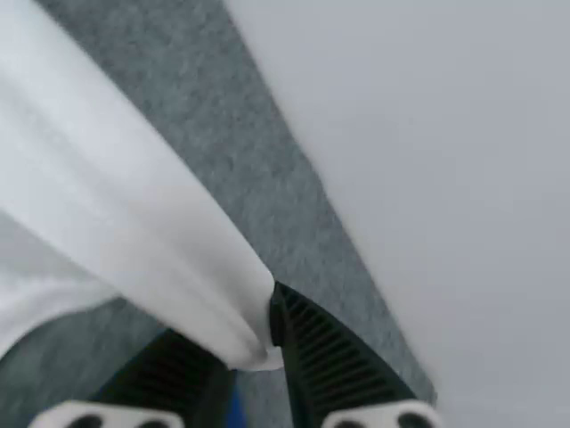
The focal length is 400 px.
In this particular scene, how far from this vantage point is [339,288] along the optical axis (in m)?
0.493

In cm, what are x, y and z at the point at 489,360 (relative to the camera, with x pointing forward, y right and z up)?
(52.8, 25.6, -19.1)

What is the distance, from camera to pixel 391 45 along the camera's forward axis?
33.8 centimetres

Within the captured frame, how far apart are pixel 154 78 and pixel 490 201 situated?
32.2 centimetres

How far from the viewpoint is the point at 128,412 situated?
0.072 meters

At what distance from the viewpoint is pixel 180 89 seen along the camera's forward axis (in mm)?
356

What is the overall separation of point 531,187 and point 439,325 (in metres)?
0.251

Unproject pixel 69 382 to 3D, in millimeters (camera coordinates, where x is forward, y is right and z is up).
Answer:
(269, -150, -112)

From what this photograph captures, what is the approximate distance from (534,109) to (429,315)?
30.7 cm

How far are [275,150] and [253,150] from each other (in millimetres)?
32

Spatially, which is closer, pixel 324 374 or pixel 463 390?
pixel 324 374

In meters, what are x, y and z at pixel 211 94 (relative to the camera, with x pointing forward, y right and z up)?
(0.379, -0.078, 0.114)

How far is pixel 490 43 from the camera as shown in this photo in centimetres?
29.9

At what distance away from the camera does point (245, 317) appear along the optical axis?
0.381ft

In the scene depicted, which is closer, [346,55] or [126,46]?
[126,46]

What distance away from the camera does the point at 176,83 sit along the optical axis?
353mm

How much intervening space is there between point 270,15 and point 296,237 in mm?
224

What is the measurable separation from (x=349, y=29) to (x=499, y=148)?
16.4cm

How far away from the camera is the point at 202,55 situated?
0.376 metres

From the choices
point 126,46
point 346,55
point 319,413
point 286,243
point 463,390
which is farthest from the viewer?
point 463,390

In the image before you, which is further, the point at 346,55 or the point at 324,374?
the point at 346,55

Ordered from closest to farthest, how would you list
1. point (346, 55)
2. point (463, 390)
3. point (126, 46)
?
point (126, 46) < point (346, 55) < point (463, 390)

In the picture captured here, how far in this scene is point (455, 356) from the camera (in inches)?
22.02
